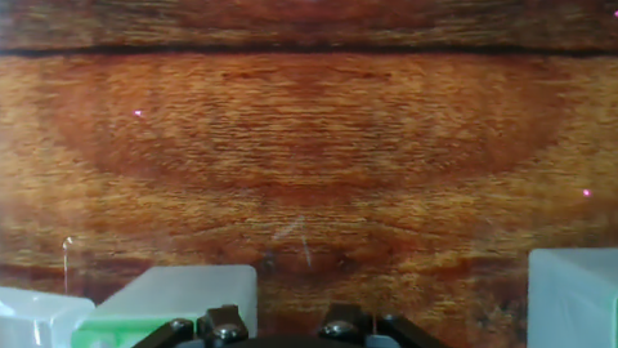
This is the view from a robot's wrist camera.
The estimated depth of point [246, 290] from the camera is 0.38 meters.
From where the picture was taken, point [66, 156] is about 0.42 meters away.
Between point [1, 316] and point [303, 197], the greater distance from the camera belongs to point [303, 197].
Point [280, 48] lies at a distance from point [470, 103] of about 0.15 meters.
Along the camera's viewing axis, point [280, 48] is 0.42 meters out.
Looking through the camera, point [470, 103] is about 0.43 meters away.
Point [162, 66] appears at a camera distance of 0.42 meters.
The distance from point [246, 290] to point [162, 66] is 0.17 meters.
